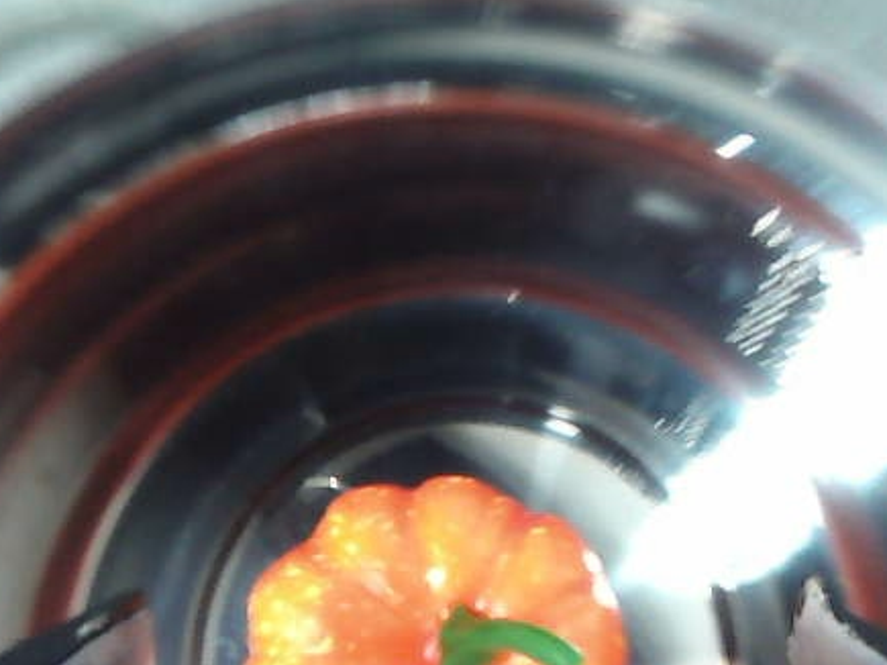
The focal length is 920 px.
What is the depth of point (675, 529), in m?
0.240
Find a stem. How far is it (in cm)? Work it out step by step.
Pixel: (474, 639)
Endpoints: (441, 645), (574, 645)
Apparent size = 574 - 441 = 133 px
Real size ≈ 2.4 cm
Depth = focal length · real size / apparent size = 920 · 2.4 / 133 = 16.6 cm
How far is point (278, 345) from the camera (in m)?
0.219
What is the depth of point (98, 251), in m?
0.174
